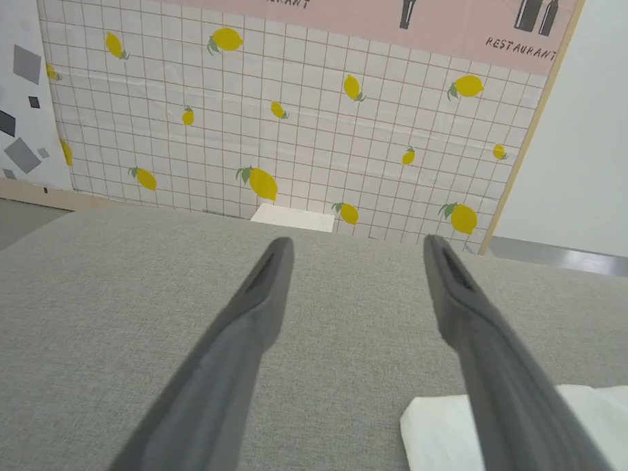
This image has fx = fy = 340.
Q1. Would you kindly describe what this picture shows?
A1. A gripper reaches over a grey textured surface with a white, cloth-like item at the lower right, in front of a white grid backdrop printed with yellow lemons and a pink strip along the top.

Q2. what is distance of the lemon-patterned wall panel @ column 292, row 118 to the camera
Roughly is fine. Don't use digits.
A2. Eighty-nine centimetres

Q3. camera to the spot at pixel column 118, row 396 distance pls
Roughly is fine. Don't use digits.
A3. Twenty-five centimetres

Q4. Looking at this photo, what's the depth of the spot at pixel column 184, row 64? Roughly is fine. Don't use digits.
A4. Eighty-six centimetres

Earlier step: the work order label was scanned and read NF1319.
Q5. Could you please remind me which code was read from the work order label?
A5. The code read from the work order label was NF1319.

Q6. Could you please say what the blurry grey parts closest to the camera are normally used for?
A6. Gripping and holding objects

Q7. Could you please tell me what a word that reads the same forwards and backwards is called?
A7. A word that reads the same forwards and backwards is called a palindrome.

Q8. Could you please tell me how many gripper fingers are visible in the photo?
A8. Two

